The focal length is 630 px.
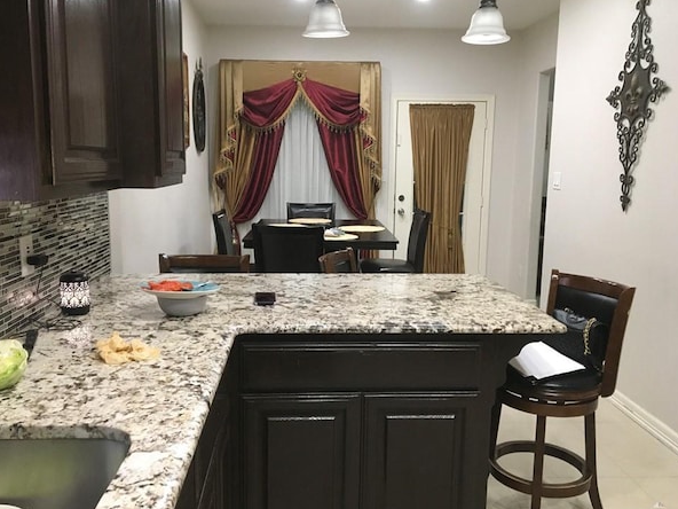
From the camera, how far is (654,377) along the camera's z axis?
329 centimetres

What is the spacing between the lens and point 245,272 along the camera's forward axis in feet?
9.45

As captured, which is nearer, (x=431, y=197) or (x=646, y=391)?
(x=646, y=391)

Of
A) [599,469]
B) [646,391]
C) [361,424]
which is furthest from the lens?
[646,391]

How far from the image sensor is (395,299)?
2.22 m

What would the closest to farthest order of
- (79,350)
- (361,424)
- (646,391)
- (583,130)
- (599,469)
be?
1. (79,350)
2. (361,424)
3. (599,469)
4. (646,391)
5. (583,130)

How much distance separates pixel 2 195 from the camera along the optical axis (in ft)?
3.83

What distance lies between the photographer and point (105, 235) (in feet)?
8.90

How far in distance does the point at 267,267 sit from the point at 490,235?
330 centimetres

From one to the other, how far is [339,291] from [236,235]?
147 inches

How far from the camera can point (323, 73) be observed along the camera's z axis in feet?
19.9

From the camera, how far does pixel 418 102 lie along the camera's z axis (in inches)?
246

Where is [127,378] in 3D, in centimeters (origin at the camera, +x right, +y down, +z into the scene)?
(-48, 28, 140)

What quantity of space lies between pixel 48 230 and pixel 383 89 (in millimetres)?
4689

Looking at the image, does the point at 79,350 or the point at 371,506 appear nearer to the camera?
the point at 79,350

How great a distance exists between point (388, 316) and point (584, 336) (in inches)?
33.2

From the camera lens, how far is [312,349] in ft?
6.19

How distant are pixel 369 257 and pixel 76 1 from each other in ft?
15.9

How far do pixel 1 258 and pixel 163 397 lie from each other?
72 cm

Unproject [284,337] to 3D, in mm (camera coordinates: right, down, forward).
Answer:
(-164, 250, 1879)

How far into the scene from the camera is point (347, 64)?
606cm

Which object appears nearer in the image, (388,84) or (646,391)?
(646,391)

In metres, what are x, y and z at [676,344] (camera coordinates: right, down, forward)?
(1.65, 0.44, 3.10)
